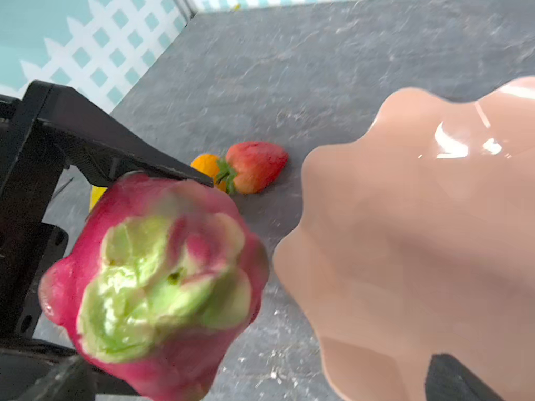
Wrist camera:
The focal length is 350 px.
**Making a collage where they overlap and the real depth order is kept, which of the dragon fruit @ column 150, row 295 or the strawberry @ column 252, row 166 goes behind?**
The strawberry.

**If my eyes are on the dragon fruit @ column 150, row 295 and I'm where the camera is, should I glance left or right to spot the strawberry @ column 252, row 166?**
Right.

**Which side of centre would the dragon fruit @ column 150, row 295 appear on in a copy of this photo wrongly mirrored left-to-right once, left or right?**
Right.

